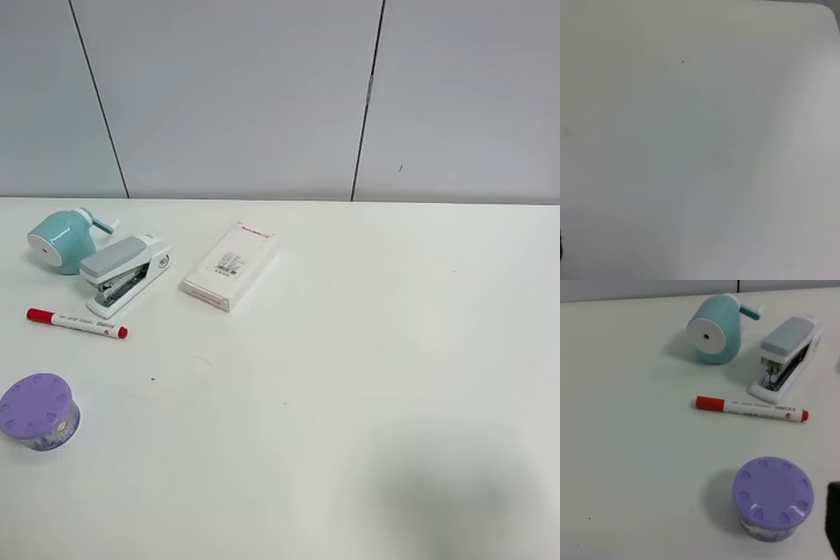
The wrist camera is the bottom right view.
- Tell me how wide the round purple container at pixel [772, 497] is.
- 7.6 cm
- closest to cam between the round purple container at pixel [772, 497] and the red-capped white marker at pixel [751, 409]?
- the round purple container
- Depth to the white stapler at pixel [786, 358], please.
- 43.7 cm
